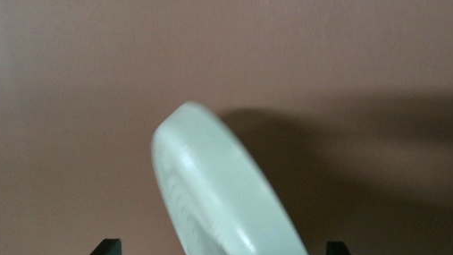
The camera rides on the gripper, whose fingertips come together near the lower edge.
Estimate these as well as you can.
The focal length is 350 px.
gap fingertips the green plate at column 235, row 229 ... 1.7 inches
